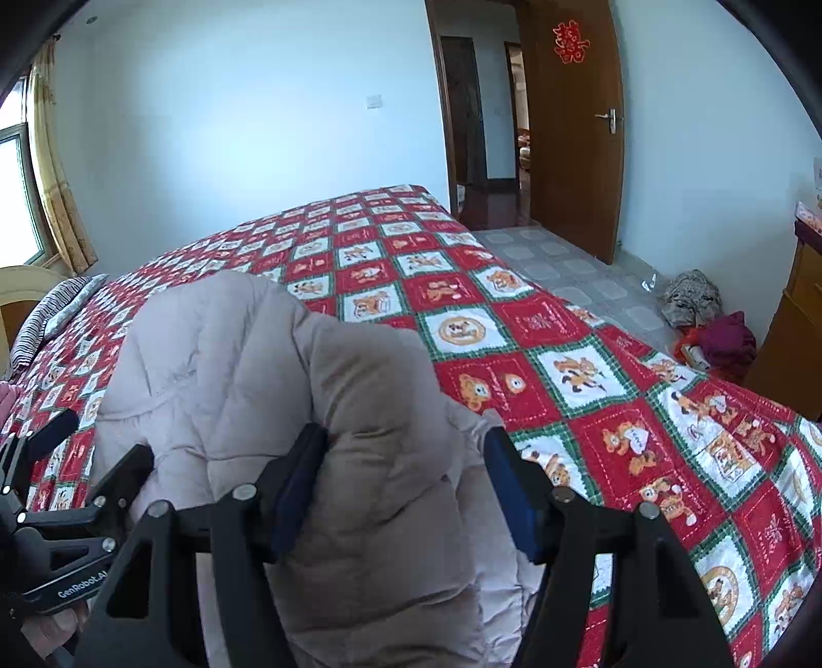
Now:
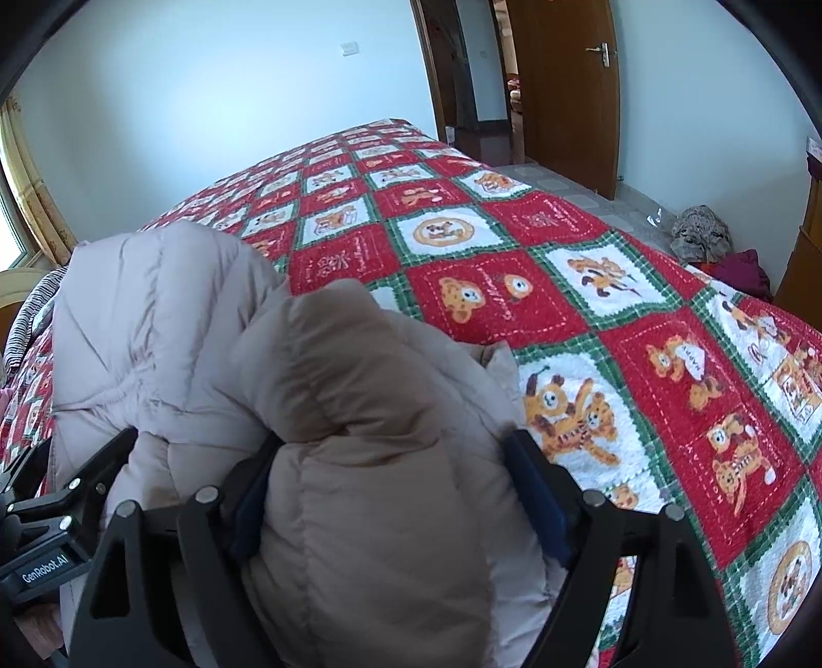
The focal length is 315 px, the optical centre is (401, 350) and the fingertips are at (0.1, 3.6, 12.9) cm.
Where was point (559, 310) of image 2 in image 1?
[542, 403]
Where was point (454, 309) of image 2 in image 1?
[469, 400]
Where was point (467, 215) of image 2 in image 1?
[480, 316]
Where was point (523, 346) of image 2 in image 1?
[514, 430]
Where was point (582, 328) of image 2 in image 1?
[557, 417]
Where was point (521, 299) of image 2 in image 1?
[516, 394]
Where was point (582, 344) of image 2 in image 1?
[555, 429]
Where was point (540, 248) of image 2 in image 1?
[534, 350]
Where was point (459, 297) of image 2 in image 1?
[473, 391]
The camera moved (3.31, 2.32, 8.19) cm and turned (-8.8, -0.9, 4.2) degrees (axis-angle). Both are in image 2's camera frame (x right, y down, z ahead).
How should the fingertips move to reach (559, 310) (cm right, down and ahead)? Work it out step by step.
In image 1: (542, 403)
Lens distortion: too large to triangulate
Depth by eye: about 17.6 cm
Right of the camera: about 9.7 cm
Down from the camera: about -2.5 cm
From the fingertips = (right, down, depth) - fingertips = (9.7, -2.5, 17.6) - (0.1, 3.6, 12.9) = (9.6, -6.1, 4.7) cm
Between the fingers? no
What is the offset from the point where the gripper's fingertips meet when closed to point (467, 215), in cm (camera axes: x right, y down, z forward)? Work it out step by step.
In image 1: (480, 316)
Lens distortion: too large to triangulate
Depth by eye: about 26.8 cm
Right of the camera: about 6.1 cm
Down from the camera: about -12.6 cm
From the fingertips = (right, down, depth) - fingertips = (6.1, -12.6, 26.8) - (0.1, 3.6, 12.9) = (6.0, -16.2, 13.9) cm
Between the fingers? no
